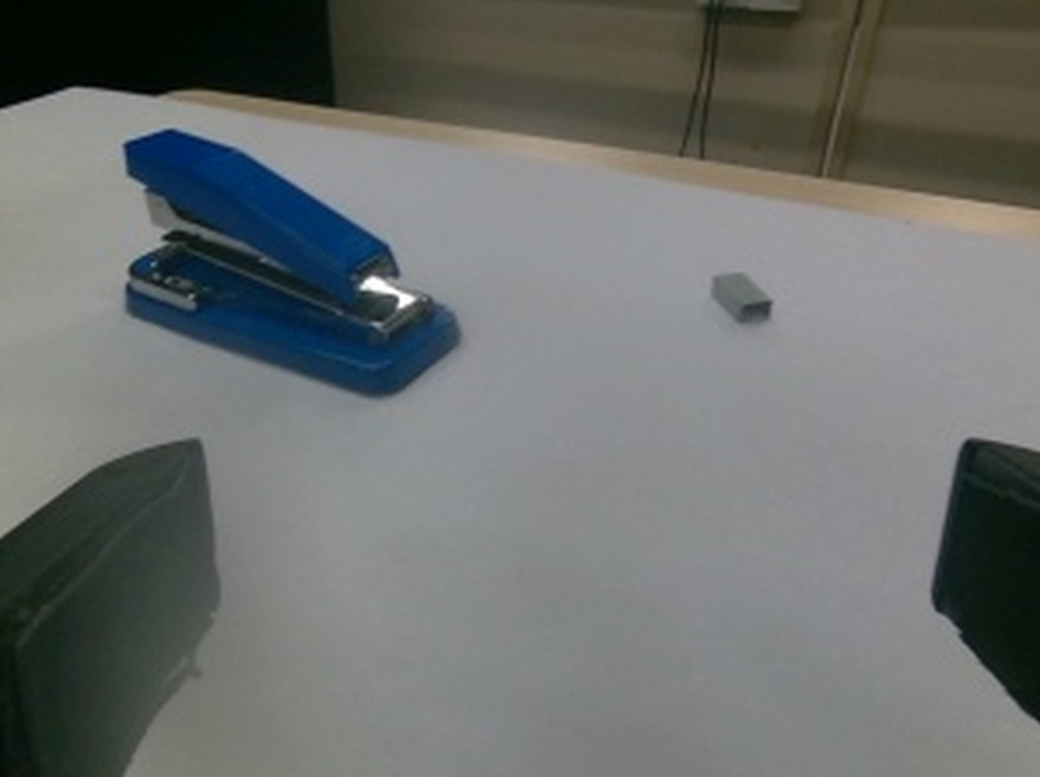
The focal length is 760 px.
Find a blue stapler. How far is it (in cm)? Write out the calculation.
Location: (271, 274)
Edges: (254, 356), (307, 197)
Size in pixels = sqrt((307 - 254)^2 + (356 - 197)^2) = 168 px
True size ≈ 5.8 cm
Distance from the camera = focal length * true size / size in pixels = 760 * 5.8 / 168 = 26.2 cm
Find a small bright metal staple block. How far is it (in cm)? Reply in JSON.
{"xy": [737, 295], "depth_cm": 28.2}
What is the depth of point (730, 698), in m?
0.158
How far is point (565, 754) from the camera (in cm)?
15.0
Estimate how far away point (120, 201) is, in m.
0.391
